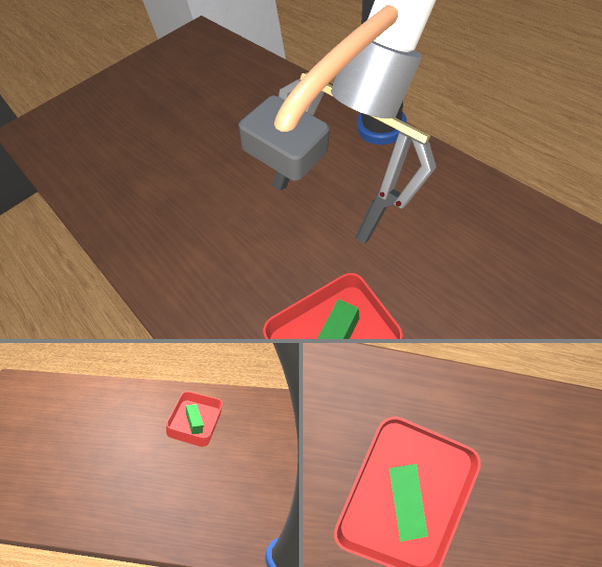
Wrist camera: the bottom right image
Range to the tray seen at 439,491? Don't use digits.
four hundred six millimetres

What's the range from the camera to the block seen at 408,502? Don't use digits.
three hundred sixty-seven millimetres

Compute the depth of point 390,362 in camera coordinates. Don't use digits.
four hundred two millimetres

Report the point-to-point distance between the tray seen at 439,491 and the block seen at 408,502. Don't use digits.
fifty-one millimetres

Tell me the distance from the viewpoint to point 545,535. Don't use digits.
four hundred thirty-one millimetres

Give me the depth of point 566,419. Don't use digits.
four hundred forty-one millimetres

